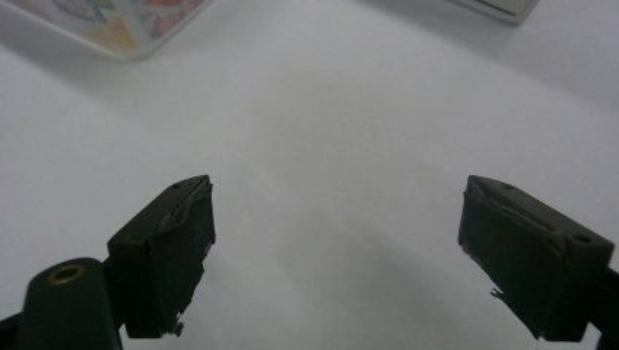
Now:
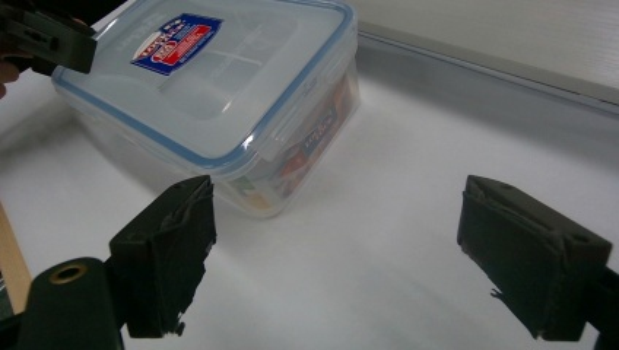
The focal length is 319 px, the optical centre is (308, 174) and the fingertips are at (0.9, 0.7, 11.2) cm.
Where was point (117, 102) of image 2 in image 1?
out of view
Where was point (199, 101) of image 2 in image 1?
out of view
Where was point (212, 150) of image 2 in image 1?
out of view
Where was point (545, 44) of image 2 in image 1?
out of view
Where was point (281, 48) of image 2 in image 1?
out of view
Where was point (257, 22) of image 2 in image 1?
out of view
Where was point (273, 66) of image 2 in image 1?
out of view
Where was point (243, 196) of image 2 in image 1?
[102, 22]
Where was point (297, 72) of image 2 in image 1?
out of view
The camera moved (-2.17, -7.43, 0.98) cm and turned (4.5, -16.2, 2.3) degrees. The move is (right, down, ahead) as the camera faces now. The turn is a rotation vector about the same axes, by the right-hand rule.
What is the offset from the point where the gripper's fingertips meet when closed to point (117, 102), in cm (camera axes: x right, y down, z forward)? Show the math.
In image 1: out of view, so can't triangulate
Depth: about 18.1 cm
Right of the camera: about -11.0 cm
Down from the camera: about -4.1 cm
Offset = (right, down, depth) - fingertips = (-11.0, -4.1, 18.1) - (0.9, 0.7, 11.2) = (-11.9, -4.8, 6.9) cm
Between the fingers? no
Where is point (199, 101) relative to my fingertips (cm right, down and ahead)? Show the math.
In image 1: out of view, so can't triangulate
Depth: about 16.1 cm
Right of the camera = (x - centre x) * depth / focal length = (199 - 308) * 16.1 / 319 = -5.5 cm
Down from the camera = (y - centre y) * depth / focal length = (101 - 174) * 16.1 / 319 = -3.7 cm
Offset = (right, down, depth) - fingertips = (-5.5, -3.7, 16.1) - (0.9, 0.7, 11.2) = (-6.4, -4.4, 4.9) cm
Between the fingers? no
